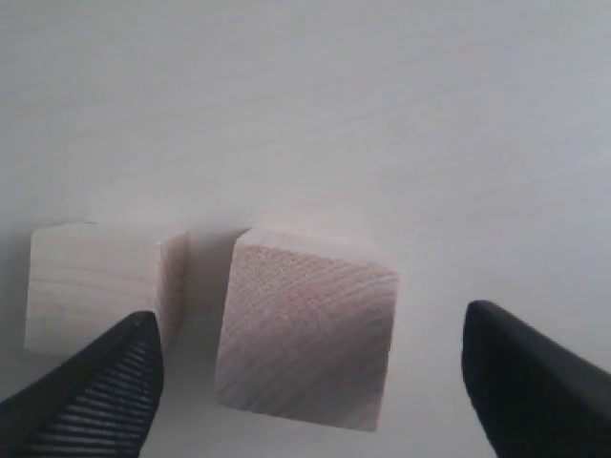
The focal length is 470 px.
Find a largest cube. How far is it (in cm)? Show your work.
Location: (306, 333)
Edge pixels: (225, 315), (389, 343)
Size in pixels = sqrt((389 - 225)**2 + (343 - 315)**2) = 166 px
Real size ~ 4.8 cm
Distance = focal length * real size / size in pixels = 470 * 4.8 / 166 = 13.6 cm
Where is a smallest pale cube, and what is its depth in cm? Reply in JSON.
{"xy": [96, 274], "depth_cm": 14.8}
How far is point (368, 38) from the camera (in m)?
0.18
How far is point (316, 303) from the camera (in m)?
0.14
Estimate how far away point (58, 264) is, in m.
0.15
